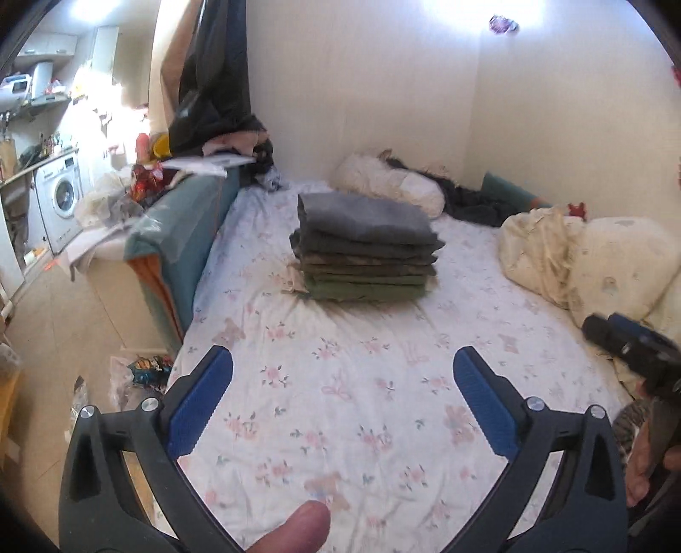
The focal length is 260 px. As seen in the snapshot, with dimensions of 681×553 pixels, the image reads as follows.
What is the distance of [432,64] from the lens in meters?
1.198

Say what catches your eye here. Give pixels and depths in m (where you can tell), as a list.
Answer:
- cream duvet (588, 260)
- washing machine (64, 200)
- bed (341, 426): 0.335 m
- counter (38, 164)
- white pillow (392, 183): 1.185 m
- dark garment (477, 204): 1.180 m

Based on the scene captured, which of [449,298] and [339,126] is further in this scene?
[339,126]

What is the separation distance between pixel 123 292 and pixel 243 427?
55.5cm

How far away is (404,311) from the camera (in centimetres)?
56.5

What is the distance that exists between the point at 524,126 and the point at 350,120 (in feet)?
3.459

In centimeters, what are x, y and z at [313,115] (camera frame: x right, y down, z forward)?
(-15.9, -90.3, 129.6)

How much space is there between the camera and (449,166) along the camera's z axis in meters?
1.625

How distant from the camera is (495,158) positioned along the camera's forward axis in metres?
1.362

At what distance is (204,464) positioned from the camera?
235 millimetres

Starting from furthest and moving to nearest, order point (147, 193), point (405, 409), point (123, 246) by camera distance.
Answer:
point (147, 193) > point (123, 246) > point (405, 409)

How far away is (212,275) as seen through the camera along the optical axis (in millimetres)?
531

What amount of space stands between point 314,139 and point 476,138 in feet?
3.611

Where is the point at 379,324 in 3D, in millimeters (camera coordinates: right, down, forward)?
(77, 103, 523)

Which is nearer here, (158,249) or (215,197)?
(158,249)

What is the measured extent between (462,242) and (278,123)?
3.779 feet

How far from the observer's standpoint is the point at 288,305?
51.8 cm

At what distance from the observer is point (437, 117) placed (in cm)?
141.9
